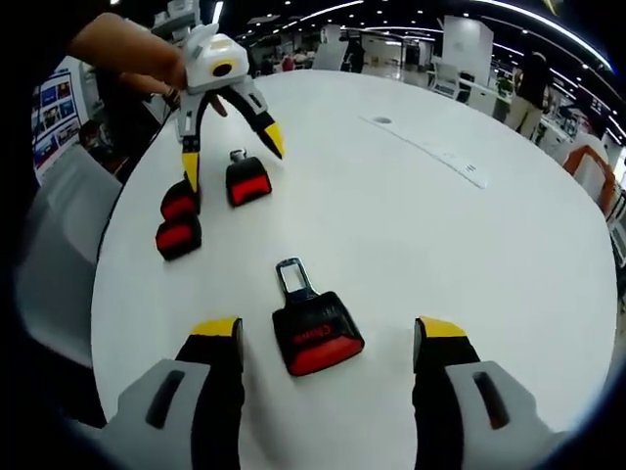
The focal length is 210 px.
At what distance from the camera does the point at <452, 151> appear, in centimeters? Approximately 30 cm
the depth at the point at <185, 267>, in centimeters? Approximately 18 cm
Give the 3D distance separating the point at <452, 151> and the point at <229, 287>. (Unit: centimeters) Approximately 40 cm
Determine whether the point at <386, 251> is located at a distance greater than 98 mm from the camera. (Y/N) Y
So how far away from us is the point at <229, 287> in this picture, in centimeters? Approximately 16 cm
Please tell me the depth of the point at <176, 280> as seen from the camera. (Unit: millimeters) Approximately 167 mm
